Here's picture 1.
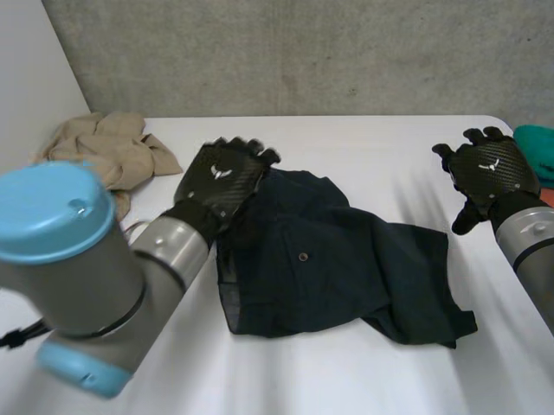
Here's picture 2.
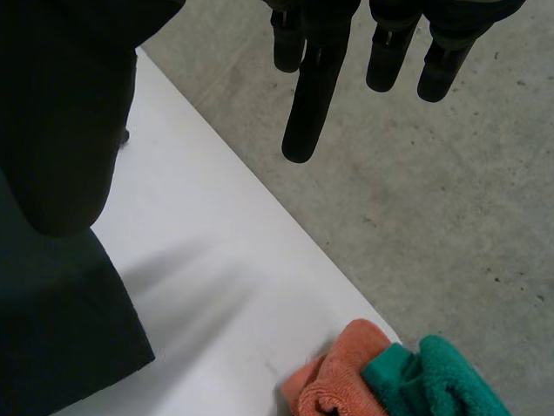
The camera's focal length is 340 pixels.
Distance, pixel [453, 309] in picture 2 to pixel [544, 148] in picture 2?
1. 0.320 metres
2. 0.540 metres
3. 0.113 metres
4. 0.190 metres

1. 0.320 metres

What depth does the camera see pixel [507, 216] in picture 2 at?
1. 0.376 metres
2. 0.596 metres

2. 0.596 metres

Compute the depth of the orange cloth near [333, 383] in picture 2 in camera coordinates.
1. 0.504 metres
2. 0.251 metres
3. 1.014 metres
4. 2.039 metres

2. 0.251 metres

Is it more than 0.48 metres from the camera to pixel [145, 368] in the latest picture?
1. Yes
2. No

2. No

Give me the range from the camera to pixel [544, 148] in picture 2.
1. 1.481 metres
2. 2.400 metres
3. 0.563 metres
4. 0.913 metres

3. 0.563 metres

